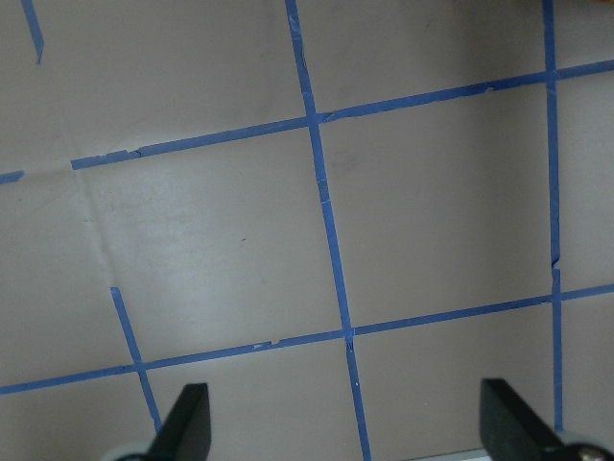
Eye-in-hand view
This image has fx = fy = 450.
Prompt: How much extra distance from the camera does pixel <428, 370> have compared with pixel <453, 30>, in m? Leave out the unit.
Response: 0.108

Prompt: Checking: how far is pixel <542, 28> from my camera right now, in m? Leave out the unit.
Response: 0.420

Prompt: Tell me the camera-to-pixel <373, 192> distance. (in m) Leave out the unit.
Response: 0.464

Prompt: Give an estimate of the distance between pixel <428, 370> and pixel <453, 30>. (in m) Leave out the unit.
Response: 0.370

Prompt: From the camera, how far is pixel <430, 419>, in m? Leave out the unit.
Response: 0.548

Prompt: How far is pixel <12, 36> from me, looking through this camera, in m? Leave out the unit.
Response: 0.416

